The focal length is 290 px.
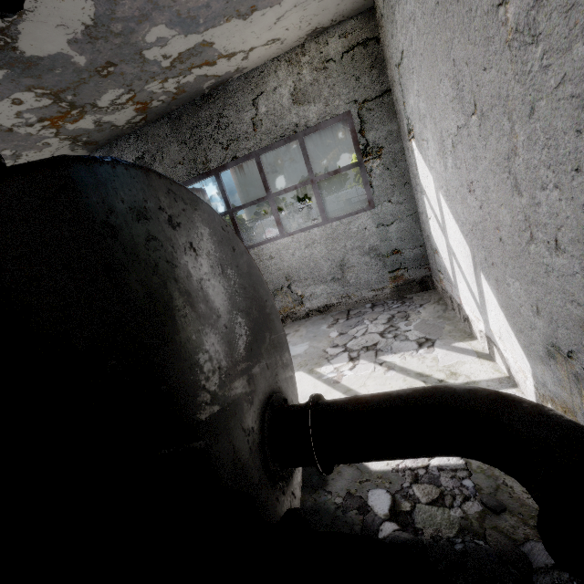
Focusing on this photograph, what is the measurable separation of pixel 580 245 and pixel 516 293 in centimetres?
132

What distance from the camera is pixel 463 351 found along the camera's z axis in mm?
5016

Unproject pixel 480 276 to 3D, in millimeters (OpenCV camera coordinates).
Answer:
(2727, -231, 4227)

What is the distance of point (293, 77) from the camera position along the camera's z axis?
7.34 metres

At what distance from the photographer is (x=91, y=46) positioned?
5.11 meters

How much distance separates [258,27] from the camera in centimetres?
605

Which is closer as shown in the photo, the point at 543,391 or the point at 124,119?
the point at 543,391

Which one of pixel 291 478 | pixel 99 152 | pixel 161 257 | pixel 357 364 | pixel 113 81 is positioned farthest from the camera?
pixel 99 152

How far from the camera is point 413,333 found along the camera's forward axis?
240 inches

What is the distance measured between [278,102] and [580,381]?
813 centimetres

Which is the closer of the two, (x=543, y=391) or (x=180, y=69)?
(x=543, y=391)

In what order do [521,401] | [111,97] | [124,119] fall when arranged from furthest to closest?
[124,119]
[111,97]
[521,401]

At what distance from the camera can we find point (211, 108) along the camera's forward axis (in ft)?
26.1

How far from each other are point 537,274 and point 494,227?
34.2 inches

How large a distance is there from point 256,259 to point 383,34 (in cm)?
611

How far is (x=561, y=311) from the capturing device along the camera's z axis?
247cm

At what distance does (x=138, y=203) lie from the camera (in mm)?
1958

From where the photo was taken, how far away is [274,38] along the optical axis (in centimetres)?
657

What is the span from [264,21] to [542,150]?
247 inches

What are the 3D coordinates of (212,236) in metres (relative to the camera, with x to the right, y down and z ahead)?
(-0.76, -0.52, 2.77)

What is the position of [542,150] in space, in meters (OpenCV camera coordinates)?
(1.87, -1.06, 2.18)

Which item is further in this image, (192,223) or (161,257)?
(192,223)

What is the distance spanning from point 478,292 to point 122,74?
314 inches
